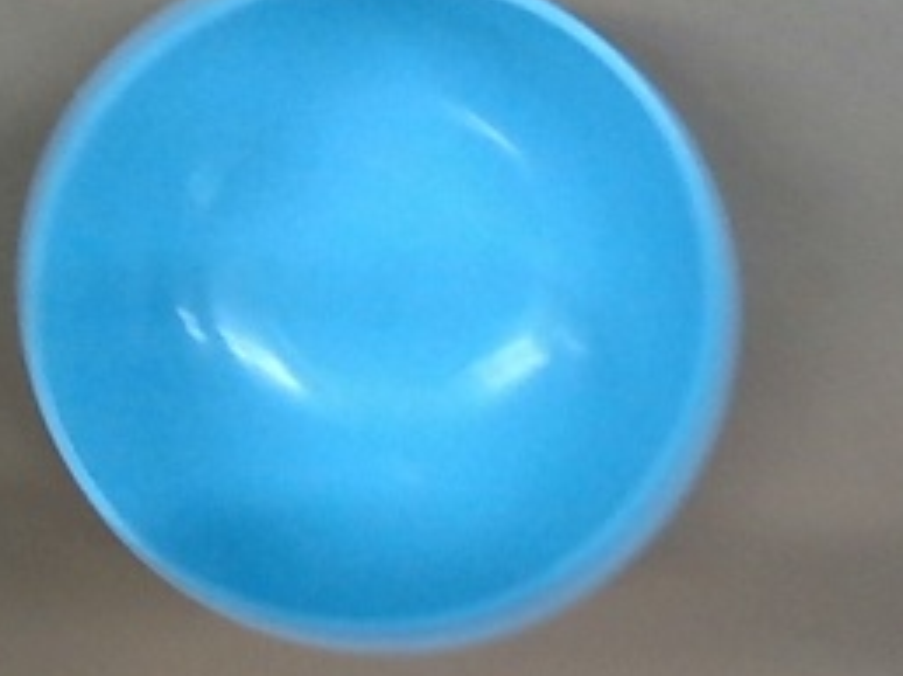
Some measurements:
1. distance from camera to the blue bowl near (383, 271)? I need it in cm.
That's 30.2 centimetres.
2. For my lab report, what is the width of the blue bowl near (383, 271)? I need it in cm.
Roughly 13.7 centimetres.
